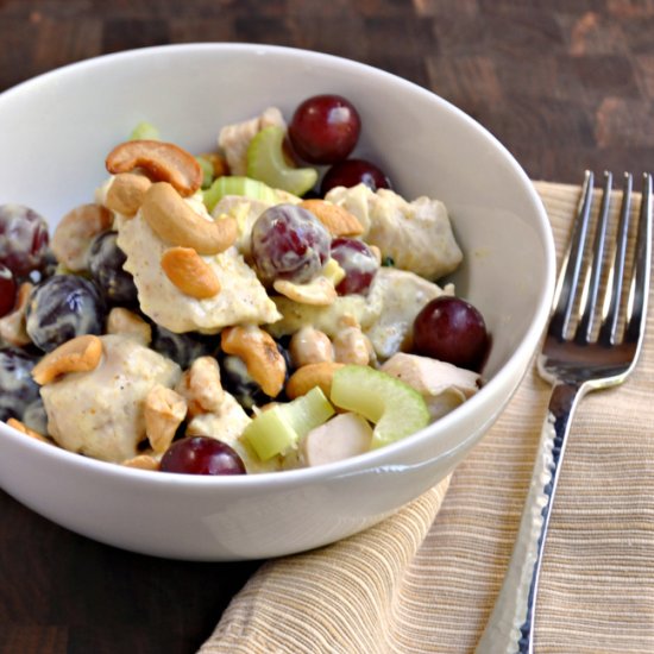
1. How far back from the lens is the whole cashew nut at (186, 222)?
Its depth is about 40.5 centimetres.
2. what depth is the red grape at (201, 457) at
Approximately 38.0 centimetres.
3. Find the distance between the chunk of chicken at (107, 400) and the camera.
It's about 39.9 centimetres away.
